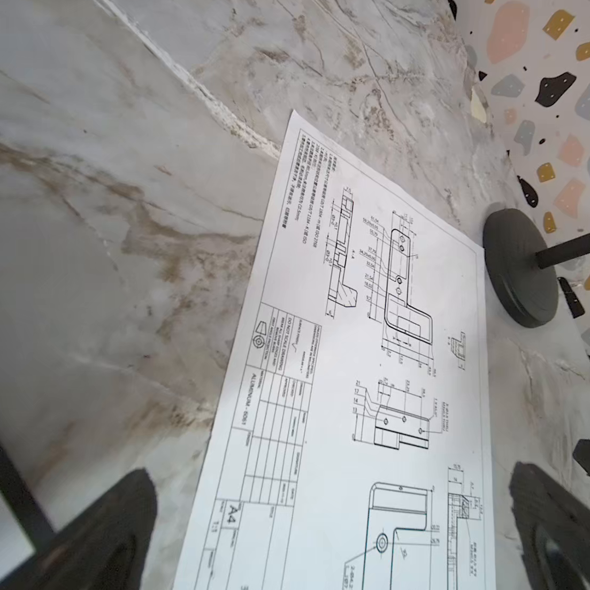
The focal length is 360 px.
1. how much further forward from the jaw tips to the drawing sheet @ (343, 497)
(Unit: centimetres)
Approximately 5.7 centimetres.
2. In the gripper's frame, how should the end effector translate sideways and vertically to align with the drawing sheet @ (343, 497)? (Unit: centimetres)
0.6 centimetres right, then 8.7 centimetres down.
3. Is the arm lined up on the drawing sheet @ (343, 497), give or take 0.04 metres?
Nope.
